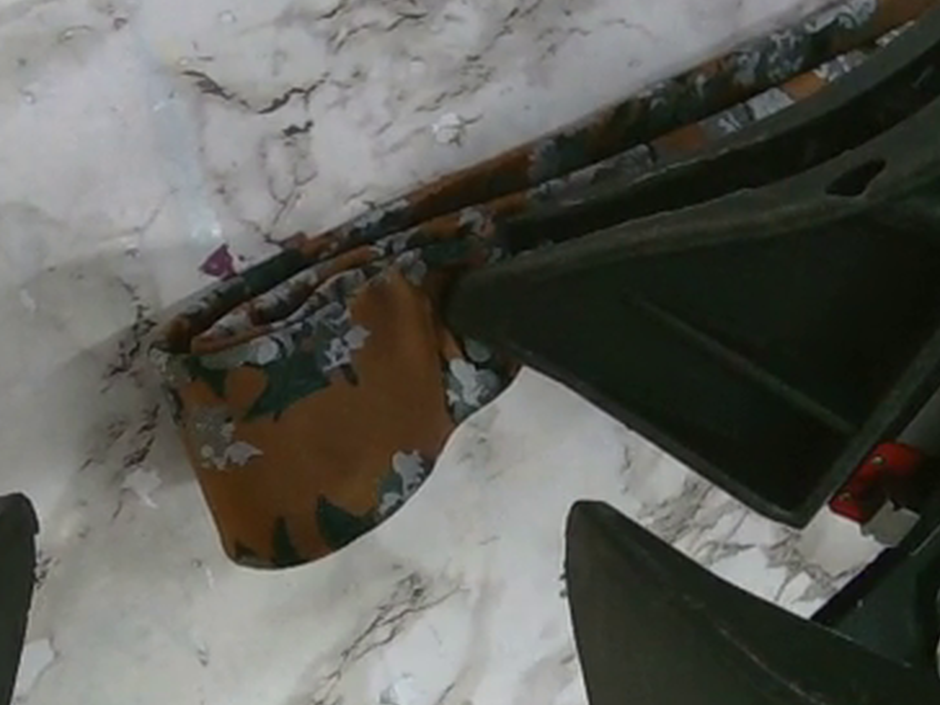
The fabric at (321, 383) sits 30 millimetres from the gripper's fingertips.
